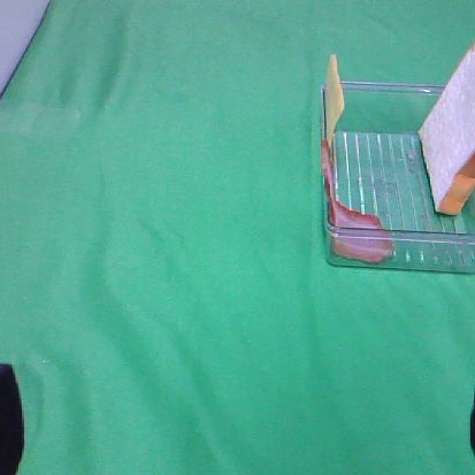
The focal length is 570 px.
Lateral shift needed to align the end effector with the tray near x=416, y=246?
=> Probably 139 mm right.
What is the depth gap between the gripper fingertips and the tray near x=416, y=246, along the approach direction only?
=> The tray near x=416, y=246 is 321 mm ahead.
